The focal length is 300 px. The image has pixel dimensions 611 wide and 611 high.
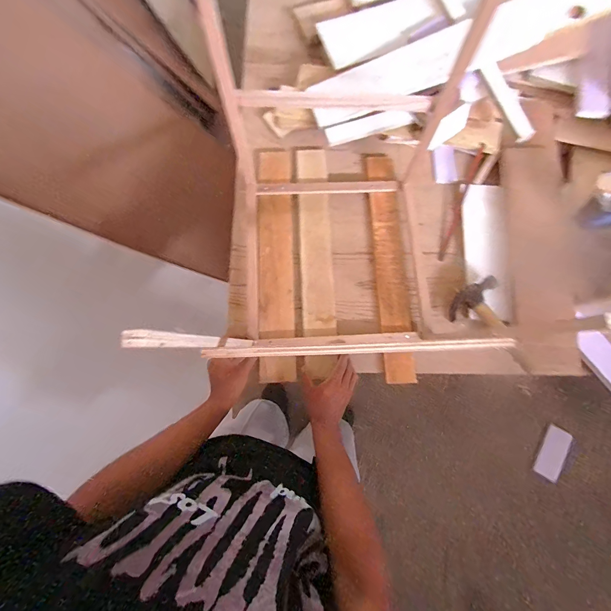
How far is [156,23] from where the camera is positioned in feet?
4.091

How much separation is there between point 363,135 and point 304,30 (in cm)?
37.8

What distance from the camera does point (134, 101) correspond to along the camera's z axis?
4.325 feet

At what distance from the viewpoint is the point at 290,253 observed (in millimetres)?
710

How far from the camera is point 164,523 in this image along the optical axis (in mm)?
306

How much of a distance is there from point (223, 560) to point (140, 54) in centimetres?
173.7

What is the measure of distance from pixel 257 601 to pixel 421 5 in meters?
1.154

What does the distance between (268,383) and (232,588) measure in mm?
402

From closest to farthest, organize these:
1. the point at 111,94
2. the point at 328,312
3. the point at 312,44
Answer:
the point at 328,312
the point at 312,44
the point at 111,94

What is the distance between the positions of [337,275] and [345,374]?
23.0cm

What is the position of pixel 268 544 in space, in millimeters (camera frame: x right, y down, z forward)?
(-39, 252, 317)

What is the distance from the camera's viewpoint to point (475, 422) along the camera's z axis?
0.533 meters

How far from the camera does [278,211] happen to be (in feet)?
2.367

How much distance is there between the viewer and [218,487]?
0.394 metres

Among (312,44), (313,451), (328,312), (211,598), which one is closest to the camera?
(211,598)

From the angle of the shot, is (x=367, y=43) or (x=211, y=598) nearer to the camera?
(x=211, y=598)

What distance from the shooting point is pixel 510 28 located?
2.124 feet

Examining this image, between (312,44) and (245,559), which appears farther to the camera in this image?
(312,44)

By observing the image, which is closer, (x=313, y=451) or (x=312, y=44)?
(x=313, y=451)

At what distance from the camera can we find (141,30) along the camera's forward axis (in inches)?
48.80

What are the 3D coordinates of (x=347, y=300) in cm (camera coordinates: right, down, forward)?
(9.8, -1.3, 70.0)

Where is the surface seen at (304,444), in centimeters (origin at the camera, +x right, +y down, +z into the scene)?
(-0.2, 28.2, 61.2)

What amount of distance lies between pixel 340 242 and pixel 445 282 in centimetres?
26.8
